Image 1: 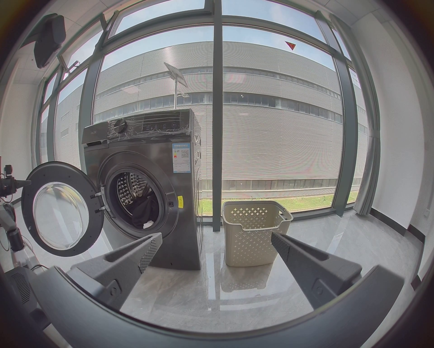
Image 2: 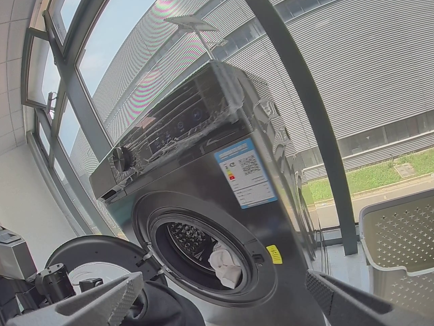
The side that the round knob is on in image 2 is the left.
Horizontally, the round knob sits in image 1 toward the left.
